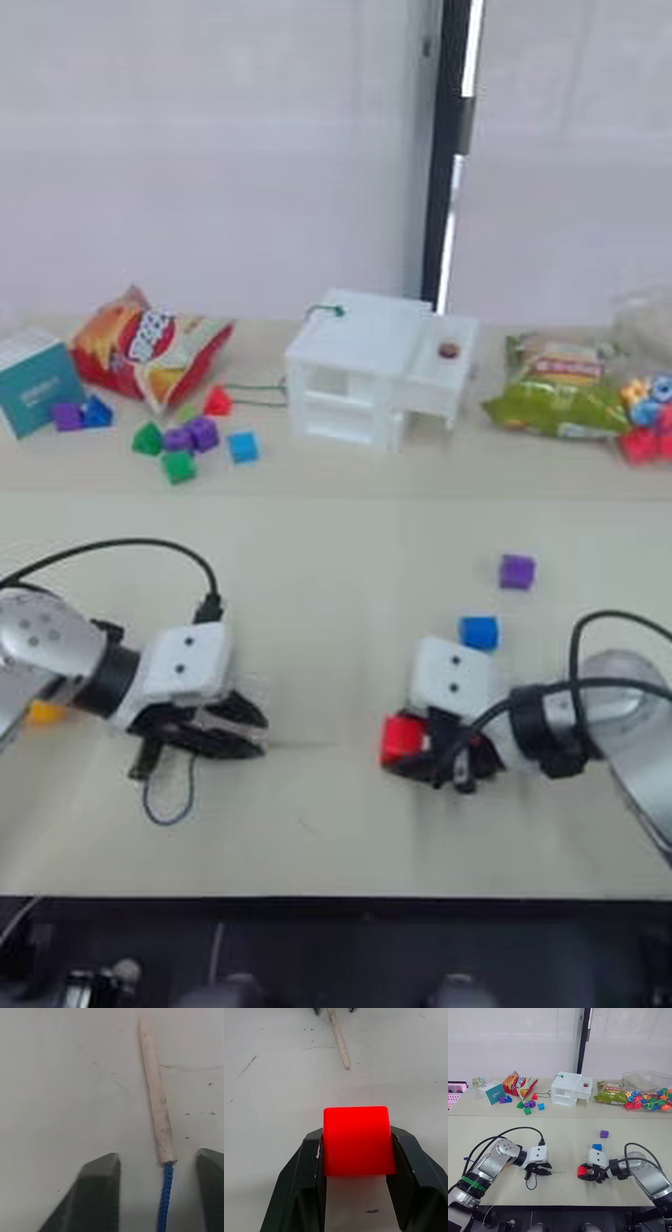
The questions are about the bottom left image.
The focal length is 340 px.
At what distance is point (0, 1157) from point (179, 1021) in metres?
0.075

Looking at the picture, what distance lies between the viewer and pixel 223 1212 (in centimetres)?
7.4

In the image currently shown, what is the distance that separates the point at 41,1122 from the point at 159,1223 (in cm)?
4.8

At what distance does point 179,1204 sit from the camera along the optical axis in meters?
0.096

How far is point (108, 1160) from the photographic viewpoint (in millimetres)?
94

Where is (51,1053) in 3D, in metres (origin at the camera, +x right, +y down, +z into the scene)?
(-0.021, -0.023, 0.119)

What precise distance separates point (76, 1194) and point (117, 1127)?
0.117 feet

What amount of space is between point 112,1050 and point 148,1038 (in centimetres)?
1.3

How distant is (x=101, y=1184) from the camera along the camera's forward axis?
7.7cm

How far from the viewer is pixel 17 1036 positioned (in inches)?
4.82

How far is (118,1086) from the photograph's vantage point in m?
0.112

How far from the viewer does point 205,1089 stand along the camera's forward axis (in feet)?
0.358

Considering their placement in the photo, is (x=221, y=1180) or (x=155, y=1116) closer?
(x=221, y=1180)

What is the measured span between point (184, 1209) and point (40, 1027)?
7.9 centimetres

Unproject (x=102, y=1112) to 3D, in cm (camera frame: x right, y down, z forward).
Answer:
(-0.3, -0.2, 10.9)

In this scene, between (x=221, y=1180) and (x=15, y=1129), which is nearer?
(x=221, y=1180)

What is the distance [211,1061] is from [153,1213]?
5.3 cm

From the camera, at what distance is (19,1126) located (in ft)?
0.360

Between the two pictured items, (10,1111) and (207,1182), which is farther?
(10,1111)

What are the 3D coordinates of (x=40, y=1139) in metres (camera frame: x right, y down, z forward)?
(-0.022, 0.006, 0.107)

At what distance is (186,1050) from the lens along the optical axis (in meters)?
0.115
